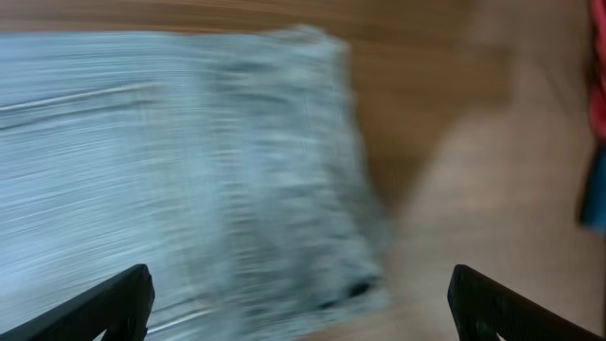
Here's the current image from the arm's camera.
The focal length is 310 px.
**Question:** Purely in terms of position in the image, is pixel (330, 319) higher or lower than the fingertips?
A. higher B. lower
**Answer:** B

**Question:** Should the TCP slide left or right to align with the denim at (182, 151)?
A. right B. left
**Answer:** B

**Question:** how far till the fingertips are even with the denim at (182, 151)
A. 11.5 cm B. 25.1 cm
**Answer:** A

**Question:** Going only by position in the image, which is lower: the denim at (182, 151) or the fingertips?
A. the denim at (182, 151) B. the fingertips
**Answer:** B

